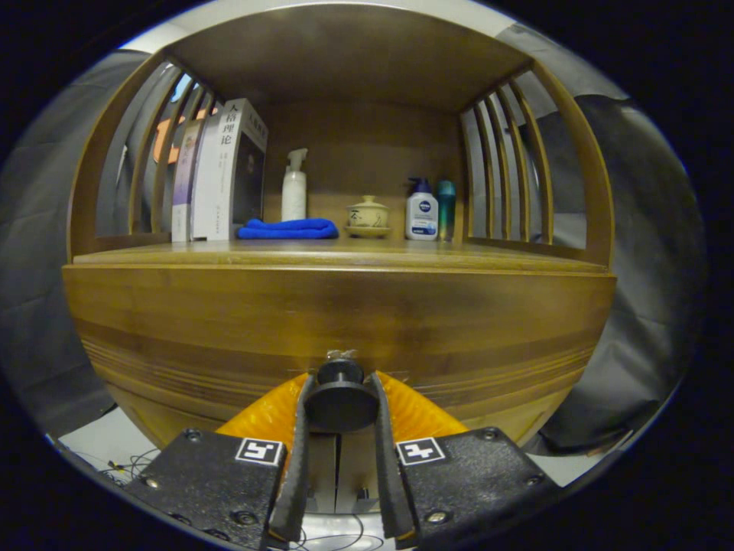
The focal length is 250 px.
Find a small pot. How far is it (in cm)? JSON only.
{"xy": [368, 213], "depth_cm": 39.3}
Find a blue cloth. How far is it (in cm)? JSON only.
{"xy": [313, 228], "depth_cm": 33.5}
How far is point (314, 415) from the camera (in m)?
0.10
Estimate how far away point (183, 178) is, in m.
0.28
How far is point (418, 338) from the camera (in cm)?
14.1
